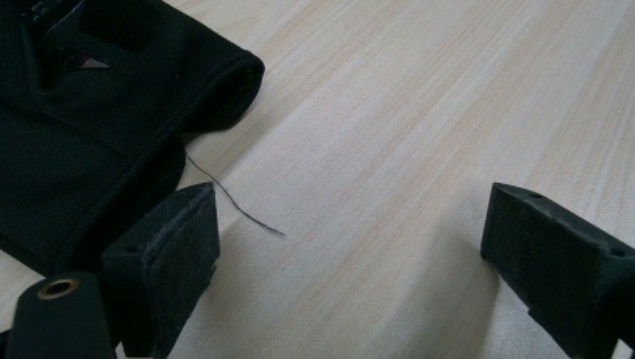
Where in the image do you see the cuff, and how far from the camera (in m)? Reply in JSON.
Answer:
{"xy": [108, 135], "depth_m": 0.105}

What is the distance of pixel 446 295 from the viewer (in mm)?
100

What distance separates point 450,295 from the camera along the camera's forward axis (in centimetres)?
10.0

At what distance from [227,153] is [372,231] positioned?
5.8 cm

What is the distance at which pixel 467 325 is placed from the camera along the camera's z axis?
0.096 meters

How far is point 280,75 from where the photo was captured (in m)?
0.139

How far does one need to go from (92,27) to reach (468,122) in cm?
15.5

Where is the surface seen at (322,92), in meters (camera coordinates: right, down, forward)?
(0.002, -0.034, 0.135)

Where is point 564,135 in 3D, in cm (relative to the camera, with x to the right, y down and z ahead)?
(9.2, -1.7, 12.5)

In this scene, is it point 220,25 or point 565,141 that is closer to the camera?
point 565,141

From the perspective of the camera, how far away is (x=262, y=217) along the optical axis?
0.111 metres

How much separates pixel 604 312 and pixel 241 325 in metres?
0.084

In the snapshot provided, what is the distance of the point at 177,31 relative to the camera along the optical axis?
0.125m

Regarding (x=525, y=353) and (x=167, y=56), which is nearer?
(x=525, y=353)

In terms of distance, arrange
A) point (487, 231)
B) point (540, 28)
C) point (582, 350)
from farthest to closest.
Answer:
point (540, 28) > point (487, 231) > point (582, 350)

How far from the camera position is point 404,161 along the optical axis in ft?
0.394

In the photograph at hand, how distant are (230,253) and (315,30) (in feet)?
0.341

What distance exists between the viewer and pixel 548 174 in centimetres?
11.8

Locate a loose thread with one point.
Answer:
(234, 203)
